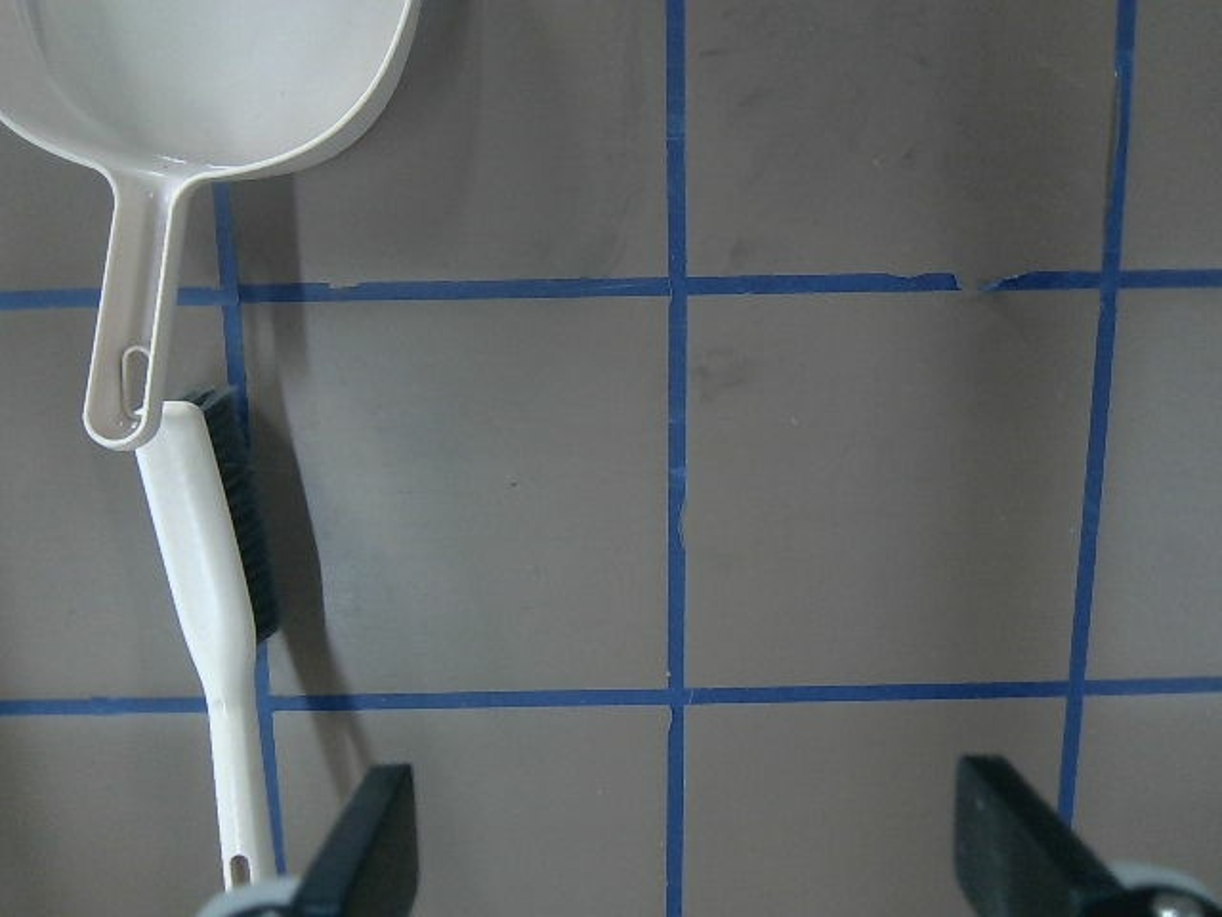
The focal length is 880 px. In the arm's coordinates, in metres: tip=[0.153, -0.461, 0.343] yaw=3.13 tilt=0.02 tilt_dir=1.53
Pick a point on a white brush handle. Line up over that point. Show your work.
White brush handle: pixel (184, 491)
Where the gripper would land: (638, 494)
Error right in the picture ≈ -0.230 m
Error up in the picture ≈ 0.013 m
Picture right, in the arm's axes = (cos(yaw), sin(yaw)) = (cos(3.13), sin(3.13)) = (-1.000, 0.012)
Picture up, in the arm's axes = (-sin(yaw), cos(yaw)) = (-0.012, -1.000)
Move = error right * picture right + error up * picture up = -0.230 * (-1.000, 0.012) + 0.013 * (-0.012, -1.000) = (0.230, -0.016) m
Goal = tip + move = (0.153, -0.461) + (0.230, -0.016) = (0.383, -0.477) m
Distance to move = sqrt(0.230^2 + (-0.016)^2) = 0.231 m
Lined up before the move (within 0.02 m)? 0.231 >= 0.02, so no
